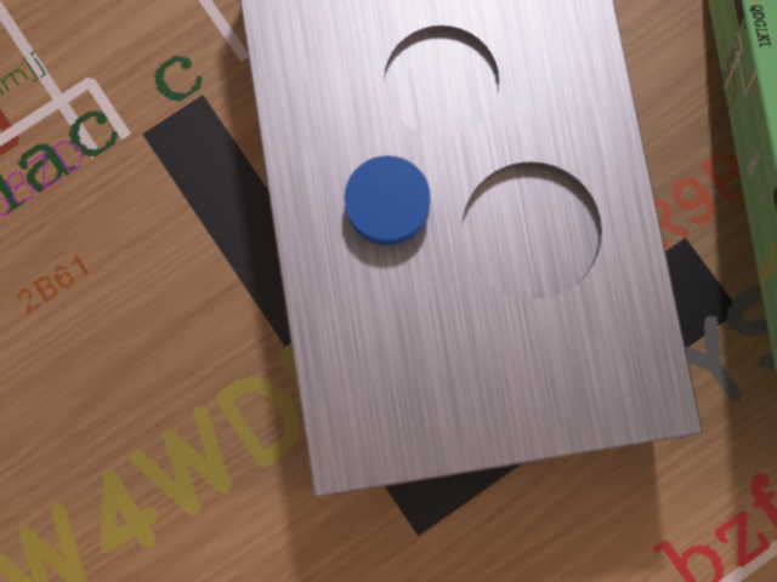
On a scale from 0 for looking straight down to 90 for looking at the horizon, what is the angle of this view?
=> 8°.
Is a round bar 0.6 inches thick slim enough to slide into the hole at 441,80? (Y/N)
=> Y.
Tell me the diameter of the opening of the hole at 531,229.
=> 1.5 inches.
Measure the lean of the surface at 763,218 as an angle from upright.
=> 0°.
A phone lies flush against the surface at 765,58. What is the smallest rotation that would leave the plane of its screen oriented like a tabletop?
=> 21°.
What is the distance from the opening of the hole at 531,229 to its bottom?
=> 0.2 inches.
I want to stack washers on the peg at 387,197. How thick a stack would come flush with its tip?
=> 0.3 inches.
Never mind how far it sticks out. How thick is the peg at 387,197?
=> 0.9 inches.
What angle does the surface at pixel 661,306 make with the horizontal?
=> 0°.
